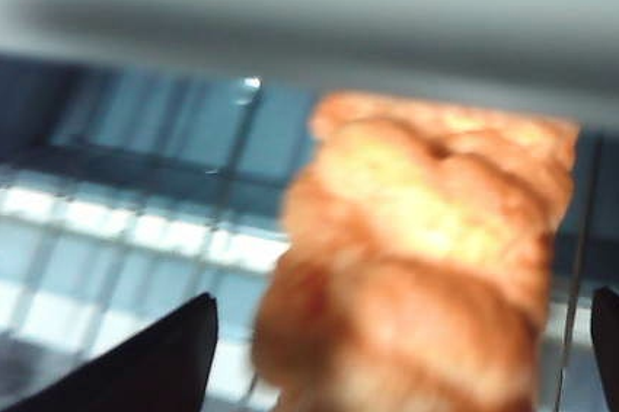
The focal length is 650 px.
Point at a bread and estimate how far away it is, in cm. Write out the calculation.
Position in the image: (414, 304)
Edges: (262, 296), (542, 330)
Size in the image = sqrt((542 - 262)**2 + (330 - 296)**2) = 282 px
Physical size ~ 4.8 cm
Depth = focal length * physical size / size in the image = 650 * 4.8 / 282 = 11.1 cm
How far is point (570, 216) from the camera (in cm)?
21.1
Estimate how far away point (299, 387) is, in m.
0.10
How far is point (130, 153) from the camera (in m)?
0.24
